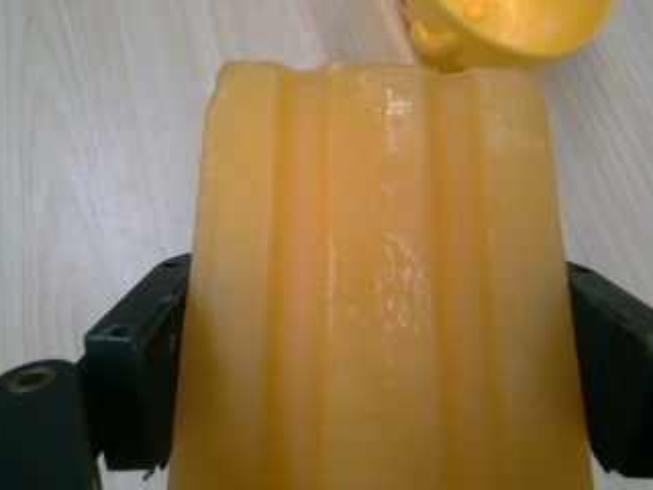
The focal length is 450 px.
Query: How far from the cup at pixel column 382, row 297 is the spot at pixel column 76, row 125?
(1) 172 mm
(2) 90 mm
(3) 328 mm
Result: (1)
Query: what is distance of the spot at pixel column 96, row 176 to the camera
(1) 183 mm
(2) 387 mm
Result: (1)
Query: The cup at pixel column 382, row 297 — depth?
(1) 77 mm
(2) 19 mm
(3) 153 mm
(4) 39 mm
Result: (1)
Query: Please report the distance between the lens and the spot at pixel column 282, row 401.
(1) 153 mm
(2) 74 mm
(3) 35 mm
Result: (2)
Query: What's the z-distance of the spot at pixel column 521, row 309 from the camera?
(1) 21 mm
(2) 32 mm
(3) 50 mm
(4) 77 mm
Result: (4)
